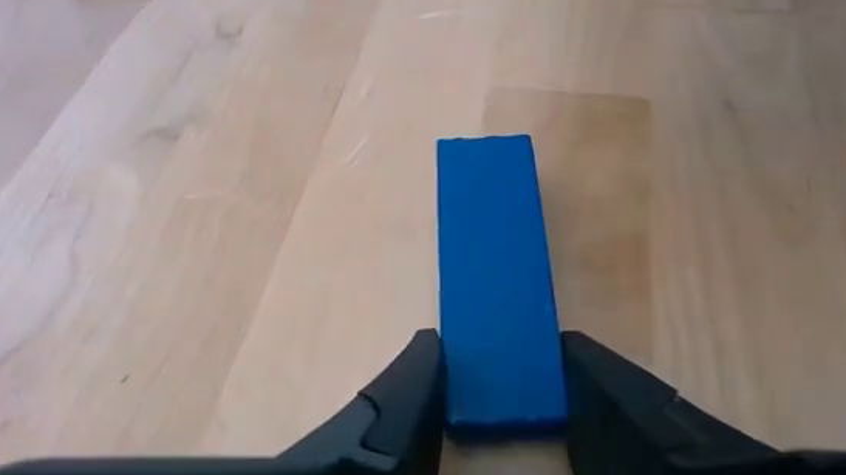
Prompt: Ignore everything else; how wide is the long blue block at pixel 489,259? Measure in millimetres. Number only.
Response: 24

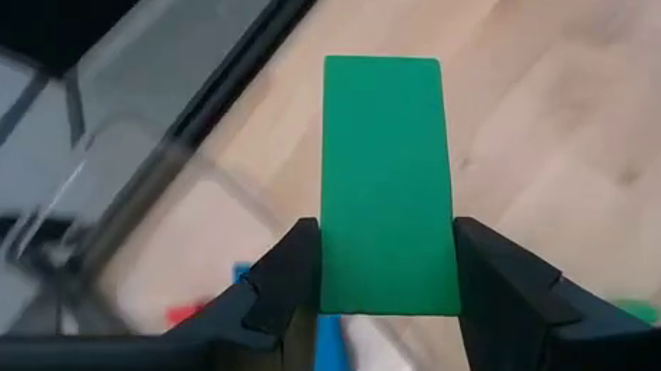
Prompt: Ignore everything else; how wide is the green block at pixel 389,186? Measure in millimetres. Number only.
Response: 28

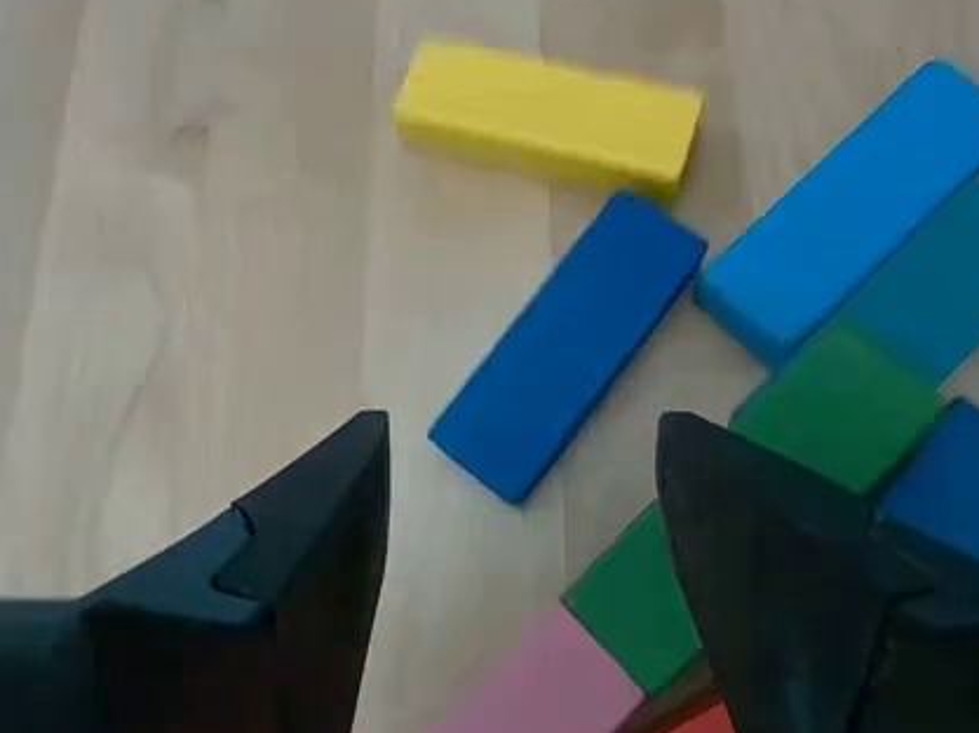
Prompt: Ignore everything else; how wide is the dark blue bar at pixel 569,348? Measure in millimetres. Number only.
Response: 25

